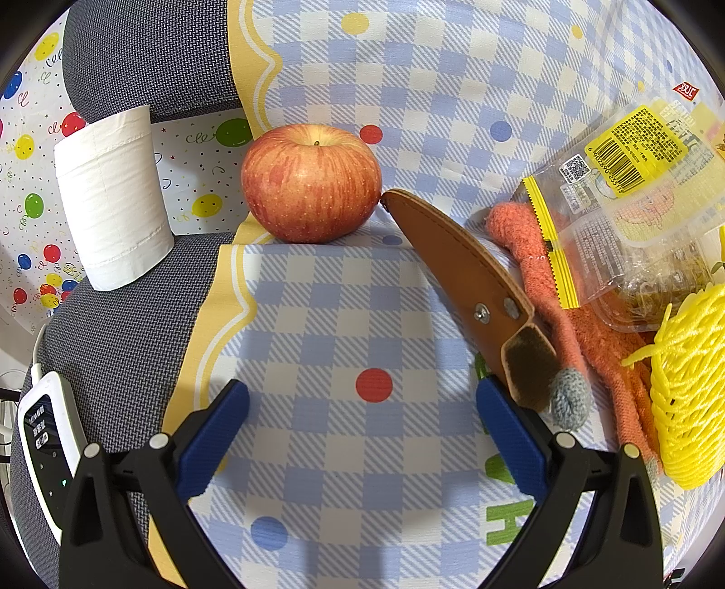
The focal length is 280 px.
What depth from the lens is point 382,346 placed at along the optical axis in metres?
0.126

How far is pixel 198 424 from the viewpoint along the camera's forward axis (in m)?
0.074

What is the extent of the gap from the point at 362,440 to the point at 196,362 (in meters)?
0.086

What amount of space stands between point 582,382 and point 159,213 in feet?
0.770

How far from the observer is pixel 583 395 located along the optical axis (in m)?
0.073

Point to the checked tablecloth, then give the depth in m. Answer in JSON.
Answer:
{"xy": [335, 317], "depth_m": 0.135}

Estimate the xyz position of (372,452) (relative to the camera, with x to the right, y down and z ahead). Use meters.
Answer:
(0.004, 0.057, 0.099)

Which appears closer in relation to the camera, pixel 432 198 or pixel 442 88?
pixel 442 88

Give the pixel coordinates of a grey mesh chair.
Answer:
(113,345)

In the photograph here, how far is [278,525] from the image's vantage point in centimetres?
8.0

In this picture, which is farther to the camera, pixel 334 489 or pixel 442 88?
pixel 442 88

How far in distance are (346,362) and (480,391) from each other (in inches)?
2.32

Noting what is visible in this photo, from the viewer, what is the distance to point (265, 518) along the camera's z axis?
0.081 meters

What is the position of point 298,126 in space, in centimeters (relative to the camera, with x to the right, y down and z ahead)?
(-3.9, -11.1, 14.2)

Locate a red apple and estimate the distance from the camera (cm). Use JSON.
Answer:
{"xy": [311, 182], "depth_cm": 12.9}

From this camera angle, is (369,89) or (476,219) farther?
(476,219)

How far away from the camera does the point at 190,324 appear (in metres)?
0.129

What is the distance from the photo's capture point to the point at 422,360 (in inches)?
4.80

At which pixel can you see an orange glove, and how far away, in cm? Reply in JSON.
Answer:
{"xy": [585, 326], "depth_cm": 11.1}

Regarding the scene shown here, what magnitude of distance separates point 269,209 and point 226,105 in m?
0.091

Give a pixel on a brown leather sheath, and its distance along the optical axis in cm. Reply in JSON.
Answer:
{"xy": [467, 277], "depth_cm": 9.5}

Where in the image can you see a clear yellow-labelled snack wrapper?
(635, 200)

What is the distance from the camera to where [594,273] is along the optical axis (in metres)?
0.113
